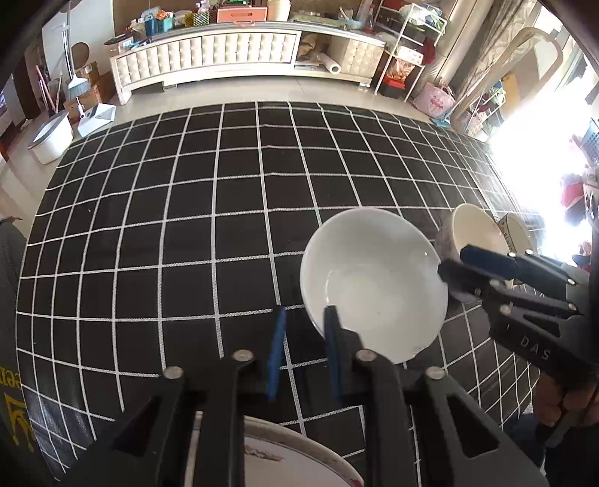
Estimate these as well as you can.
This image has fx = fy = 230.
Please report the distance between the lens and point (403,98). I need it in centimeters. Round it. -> about 138 cm
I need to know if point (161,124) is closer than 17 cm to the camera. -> no
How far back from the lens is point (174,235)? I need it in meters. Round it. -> about 0.19 m
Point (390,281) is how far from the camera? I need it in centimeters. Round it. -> about 18 cm
